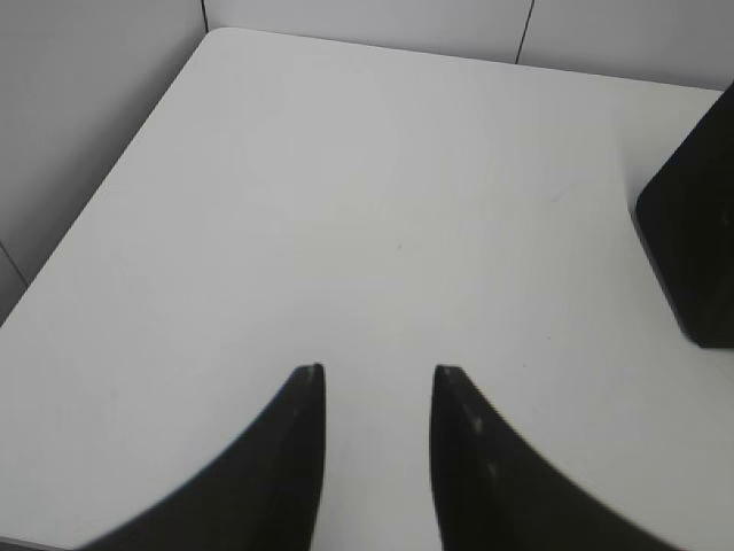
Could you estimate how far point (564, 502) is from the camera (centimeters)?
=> 7.0
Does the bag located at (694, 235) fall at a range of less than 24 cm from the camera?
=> No
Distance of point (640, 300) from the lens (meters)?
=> 0.426
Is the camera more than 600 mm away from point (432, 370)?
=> No
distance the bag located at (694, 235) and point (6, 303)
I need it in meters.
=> 0.513
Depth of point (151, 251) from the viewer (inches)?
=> 16.8
